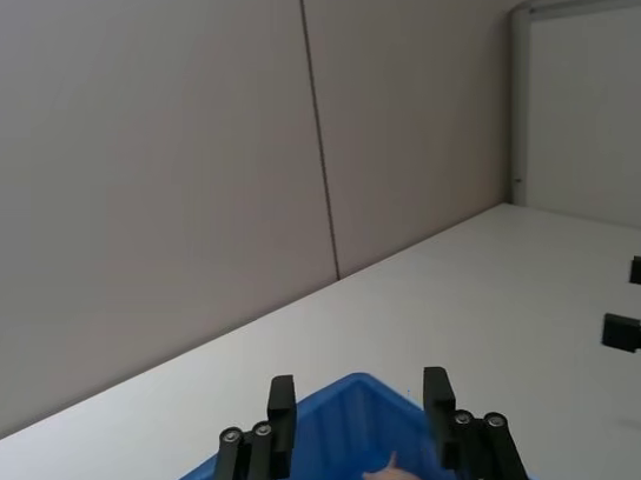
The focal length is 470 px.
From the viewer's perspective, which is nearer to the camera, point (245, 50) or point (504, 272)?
point (245, 50)

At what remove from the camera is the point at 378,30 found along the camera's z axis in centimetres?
62.7

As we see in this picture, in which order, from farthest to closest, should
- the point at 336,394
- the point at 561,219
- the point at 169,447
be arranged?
the point at 561,219
the point at 169,447
the point at 336,394

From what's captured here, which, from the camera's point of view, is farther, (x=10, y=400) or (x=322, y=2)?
(x=322, y=2)

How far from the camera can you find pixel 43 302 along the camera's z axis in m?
0.439

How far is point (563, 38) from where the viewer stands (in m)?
0.730

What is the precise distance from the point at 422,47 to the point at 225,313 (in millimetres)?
476

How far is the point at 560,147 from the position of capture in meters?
0.792

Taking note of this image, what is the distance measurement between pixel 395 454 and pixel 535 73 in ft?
2.301

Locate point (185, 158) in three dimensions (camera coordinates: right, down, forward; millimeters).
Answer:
(-144, -88, 499)

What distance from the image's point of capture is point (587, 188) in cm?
77.8

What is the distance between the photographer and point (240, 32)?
1.672ft

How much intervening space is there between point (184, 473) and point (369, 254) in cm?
41.8

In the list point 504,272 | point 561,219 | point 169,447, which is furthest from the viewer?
point 561,219

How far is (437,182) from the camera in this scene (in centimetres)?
78.1

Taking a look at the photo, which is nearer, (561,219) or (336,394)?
(336,394)

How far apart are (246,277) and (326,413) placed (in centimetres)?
27.0

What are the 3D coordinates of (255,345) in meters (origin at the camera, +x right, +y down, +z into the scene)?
(-0.076, 0.124, 0.549)

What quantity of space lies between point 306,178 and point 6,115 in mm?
328

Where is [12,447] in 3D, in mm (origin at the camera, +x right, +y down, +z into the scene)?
(-282, 191, 433)

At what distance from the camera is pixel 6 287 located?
41.8 centimetres

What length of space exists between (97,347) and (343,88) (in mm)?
427

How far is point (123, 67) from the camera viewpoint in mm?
442
